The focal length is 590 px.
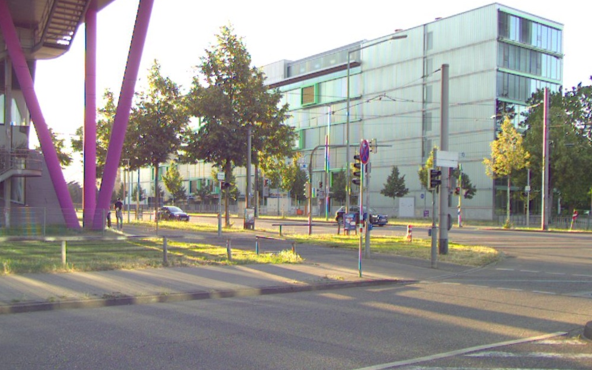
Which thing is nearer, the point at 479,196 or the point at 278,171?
the point at 278,171

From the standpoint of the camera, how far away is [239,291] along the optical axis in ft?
36.5

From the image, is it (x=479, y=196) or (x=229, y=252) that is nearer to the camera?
(x=229, y=252)

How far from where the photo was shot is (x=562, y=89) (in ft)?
251

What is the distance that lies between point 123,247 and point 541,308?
13.1 meters

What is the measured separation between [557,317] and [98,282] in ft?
25.1

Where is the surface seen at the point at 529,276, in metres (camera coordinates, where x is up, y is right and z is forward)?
(-2.16, 5.59, 15.47)

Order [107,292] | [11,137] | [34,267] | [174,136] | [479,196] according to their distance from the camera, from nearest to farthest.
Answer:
[107,292], [34,267], [11,137], [174,136], [479,196]

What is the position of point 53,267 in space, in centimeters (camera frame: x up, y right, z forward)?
(-176, -538, 1237)

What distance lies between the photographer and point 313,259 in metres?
18.2

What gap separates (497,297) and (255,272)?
16.3 feet

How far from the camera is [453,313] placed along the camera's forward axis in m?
9.42

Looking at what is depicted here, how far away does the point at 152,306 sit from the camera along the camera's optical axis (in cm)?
906

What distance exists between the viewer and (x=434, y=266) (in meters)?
17.7

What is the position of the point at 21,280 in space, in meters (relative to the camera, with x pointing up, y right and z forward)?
(-1.74, -5.18, 10.38)

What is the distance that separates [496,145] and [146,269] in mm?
33878

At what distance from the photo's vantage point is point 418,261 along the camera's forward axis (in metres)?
18.8

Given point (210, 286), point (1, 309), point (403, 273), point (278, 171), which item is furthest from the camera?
point (278, 171)

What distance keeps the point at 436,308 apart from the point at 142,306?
186 inches

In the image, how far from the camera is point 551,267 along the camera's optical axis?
17.4m

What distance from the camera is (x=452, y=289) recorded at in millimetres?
12425

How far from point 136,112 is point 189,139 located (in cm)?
980

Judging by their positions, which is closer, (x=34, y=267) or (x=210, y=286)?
(x=210, y=286)
